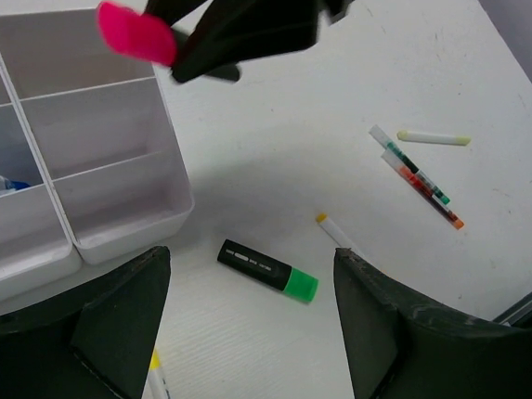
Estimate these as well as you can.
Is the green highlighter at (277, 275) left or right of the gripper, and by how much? Best guess: 1.8 cm to the right.
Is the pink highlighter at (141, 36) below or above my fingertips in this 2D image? In the 2D image, the pink highlighter at (141, 36) is above the fingertips.
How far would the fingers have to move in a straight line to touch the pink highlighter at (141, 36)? About 11.4 cm straight-line.
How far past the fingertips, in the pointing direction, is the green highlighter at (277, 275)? Something like 10.0 cm.
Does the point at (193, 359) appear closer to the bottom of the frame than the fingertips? Yes.
